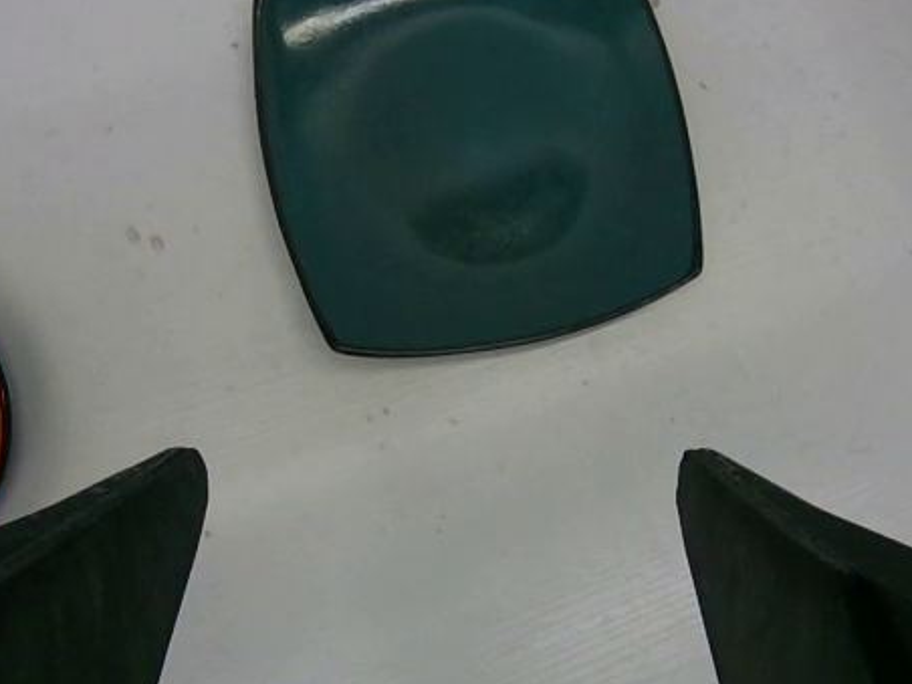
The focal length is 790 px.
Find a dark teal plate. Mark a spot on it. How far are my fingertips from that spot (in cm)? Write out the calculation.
Where the fingertips would meet: pixel (438, 467), depth ≈ 14.9 cm
Dark teal plate: pixel (477, 140), depth ≈ 34.3 cm
Ahead = object depth - fingertip depth = 34.3 - 14.9 = 19.4 cm
Right of the fingertips ≈ 0.9 cm
Down from the fingertips ≈ -12.1 cm
Total distance = √(ahead² + right² + down²) = √(19.4² + 0.9² + (-12.1)²) = 22.9 cm
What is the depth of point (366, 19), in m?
0.34
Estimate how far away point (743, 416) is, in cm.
36.5
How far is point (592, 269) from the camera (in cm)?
34.4
